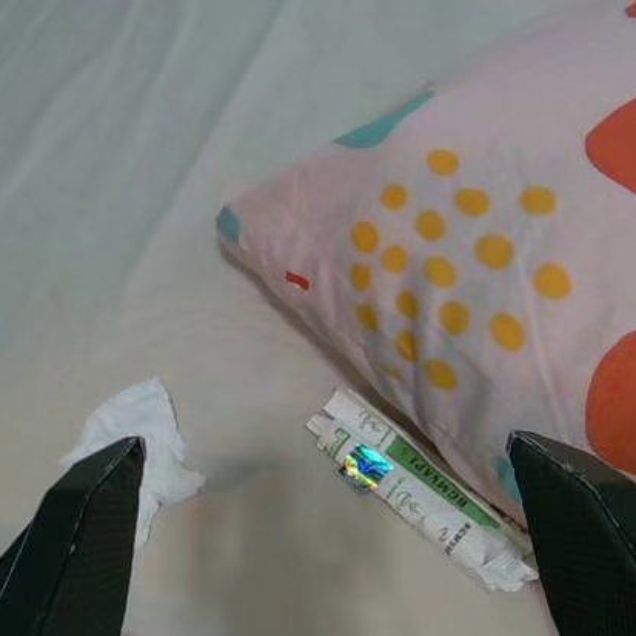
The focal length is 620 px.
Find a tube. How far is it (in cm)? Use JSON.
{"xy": [422, 488], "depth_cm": 33.0}
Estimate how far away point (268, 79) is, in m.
0.516
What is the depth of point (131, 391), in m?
0.404
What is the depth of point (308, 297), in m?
0.348
